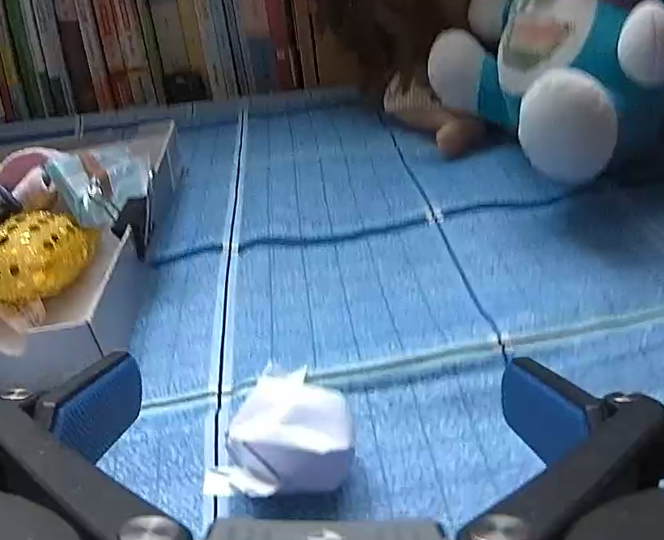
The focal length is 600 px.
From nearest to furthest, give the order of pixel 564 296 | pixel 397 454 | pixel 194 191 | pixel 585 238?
1. pixel 397 454
2. pixel 564 296
3. pixel 585 238
4. pixel 194 191

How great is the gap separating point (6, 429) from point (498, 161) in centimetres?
33.9

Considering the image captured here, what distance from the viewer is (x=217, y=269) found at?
29.7cm

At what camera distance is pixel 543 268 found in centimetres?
26.7

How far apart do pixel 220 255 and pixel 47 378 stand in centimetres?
11.4

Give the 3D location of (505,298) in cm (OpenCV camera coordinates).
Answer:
(7.5, 1.3, 25.3)

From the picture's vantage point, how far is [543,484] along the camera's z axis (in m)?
0.07

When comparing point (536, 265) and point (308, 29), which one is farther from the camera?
point (308, 29)

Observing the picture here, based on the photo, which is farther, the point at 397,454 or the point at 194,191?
the point at 194,191

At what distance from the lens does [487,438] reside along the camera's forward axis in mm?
195

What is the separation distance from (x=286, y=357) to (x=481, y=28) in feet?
0.97

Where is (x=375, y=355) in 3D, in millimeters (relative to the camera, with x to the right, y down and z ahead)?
(17, 33, 233)

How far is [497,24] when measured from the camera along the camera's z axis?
392mm

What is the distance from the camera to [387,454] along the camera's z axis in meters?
0.20

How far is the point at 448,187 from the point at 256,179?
121mm

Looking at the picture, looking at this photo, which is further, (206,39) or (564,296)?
(206,39)

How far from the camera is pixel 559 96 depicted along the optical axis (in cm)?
25.9

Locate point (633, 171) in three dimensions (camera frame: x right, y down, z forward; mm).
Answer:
(184, -57, 329)

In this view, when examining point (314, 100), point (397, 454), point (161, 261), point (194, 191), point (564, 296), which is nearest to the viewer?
point (397, 454)

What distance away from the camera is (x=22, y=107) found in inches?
20.96

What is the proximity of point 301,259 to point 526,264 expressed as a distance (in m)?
0.11

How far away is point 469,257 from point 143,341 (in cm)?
15.6

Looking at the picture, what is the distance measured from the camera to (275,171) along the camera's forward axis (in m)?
0.39
